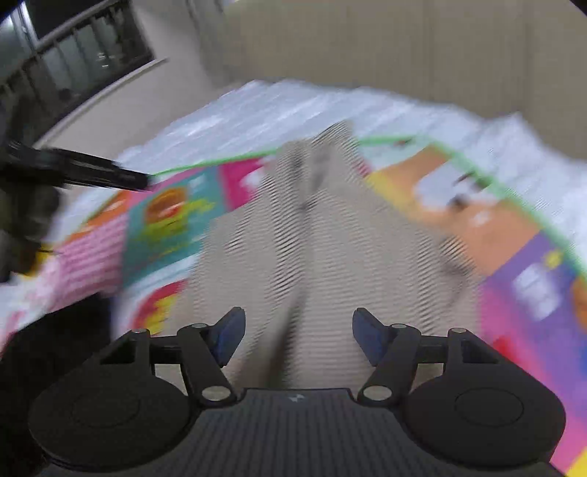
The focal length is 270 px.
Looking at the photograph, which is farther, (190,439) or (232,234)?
(232,234)

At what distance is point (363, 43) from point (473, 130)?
29.2cm

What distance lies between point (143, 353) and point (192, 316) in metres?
0.134

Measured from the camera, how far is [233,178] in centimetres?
39.7

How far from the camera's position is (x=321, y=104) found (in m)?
0.515

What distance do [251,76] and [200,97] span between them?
848 millimetres

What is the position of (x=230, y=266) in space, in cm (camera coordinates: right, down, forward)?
(-5.4, 1.5, 22.6)

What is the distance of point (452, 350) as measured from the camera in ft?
0.239

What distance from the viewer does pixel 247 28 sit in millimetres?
634

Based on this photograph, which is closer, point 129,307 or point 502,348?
point 502,348

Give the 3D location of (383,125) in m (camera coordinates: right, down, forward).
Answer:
(0.146, -0.204, 0.408)

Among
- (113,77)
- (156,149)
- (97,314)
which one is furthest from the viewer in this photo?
(113,77)

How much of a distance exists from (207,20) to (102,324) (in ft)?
5.428

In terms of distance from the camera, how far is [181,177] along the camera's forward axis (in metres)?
0.445

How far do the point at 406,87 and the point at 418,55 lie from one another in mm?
80

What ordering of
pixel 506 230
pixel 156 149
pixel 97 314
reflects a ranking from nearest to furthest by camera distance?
pixel 506 230 < pixel 97 314 < pixel 156 149

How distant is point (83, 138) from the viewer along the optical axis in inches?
43.41

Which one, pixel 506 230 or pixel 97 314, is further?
pixel 97 314

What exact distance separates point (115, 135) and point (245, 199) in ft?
4.671

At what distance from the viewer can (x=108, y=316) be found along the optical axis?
279 millimetres

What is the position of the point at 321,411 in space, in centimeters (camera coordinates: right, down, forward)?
(0.5, 3.3, 4.9)

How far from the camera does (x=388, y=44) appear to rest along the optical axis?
401 millimetres

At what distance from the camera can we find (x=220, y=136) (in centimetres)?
52.9
